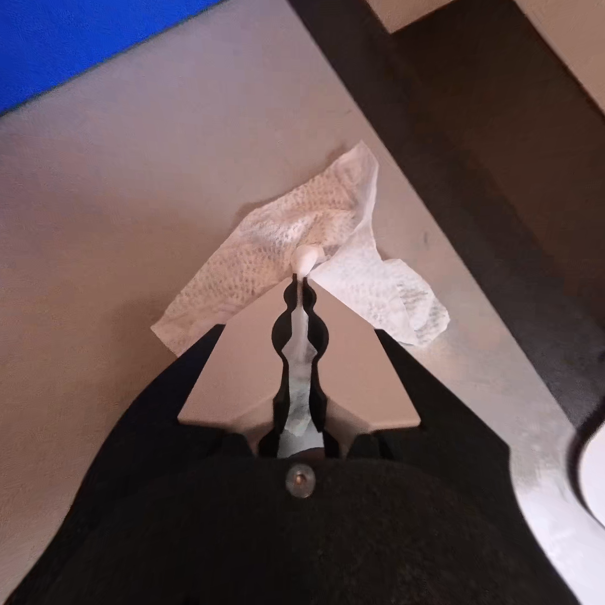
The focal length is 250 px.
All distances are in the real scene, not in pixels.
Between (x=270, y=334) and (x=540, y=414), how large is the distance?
0.168m

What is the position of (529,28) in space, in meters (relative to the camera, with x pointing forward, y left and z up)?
(0.175, -0.156, 0.188)

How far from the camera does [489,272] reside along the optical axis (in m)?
0.156

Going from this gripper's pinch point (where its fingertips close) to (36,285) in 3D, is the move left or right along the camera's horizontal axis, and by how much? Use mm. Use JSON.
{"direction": "left", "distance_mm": 163}

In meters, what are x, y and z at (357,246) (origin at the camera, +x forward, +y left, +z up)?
(0.153, -0.033, 0.034)

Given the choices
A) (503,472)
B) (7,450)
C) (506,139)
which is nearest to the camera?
(503,472)

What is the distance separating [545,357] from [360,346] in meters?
0.141

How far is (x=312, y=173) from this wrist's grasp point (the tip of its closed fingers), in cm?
7.0

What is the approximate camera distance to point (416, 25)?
0.176m

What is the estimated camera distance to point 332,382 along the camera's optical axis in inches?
2.93

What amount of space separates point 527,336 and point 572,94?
0.546ft

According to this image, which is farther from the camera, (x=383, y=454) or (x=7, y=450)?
(x=7, y=450)

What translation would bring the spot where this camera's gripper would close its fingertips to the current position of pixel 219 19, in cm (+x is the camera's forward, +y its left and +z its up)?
(2.4, 5.8, 18.2)

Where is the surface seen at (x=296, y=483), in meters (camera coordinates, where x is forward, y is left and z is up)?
(0.052, 0.001, -0.037)

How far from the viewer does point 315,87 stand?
0.560 ft

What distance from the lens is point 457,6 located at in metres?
0.177

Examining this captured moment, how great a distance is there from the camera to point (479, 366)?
0.150m

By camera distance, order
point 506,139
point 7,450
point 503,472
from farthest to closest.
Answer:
1. point 506,139
2. point 7,450
3. point 503,472

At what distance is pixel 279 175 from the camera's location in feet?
0.538

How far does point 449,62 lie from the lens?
17.2 centimetres

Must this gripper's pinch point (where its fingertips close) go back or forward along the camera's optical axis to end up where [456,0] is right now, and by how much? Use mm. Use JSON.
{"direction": "forward", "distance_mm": 25}

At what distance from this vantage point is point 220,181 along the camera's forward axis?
0.537 ft

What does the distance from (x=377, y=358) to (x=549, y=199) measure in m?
0.176

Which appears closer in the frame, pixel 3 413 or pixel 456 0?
pixel 3 413

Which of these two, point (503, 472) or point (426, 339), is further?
point (426, 339)

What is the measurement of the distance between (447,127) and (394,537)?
0.703 feet

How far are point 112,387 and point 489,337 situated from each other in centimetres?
22.5
